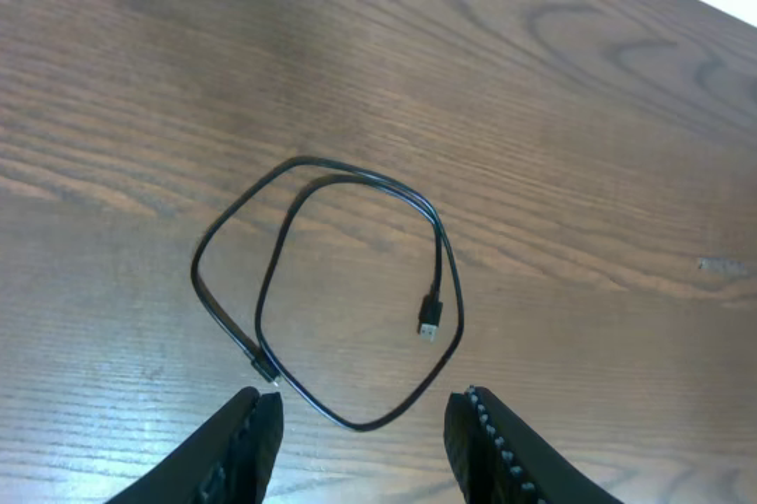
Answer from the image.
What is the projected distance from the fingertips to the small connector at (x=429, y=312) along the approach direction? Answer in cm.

25.0 cm or so.

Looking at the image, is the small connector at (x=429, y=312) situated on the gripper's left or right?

The answer is right.

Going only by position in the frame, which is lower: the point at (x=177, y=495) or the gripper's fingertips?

In the frame, the point at (x=177, y=495) appears lower than the gripper's fingertips.

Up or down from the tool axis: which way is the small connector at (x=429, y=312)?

You'd move down.

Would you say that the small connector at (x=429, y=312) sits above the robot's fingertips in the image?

Yes.

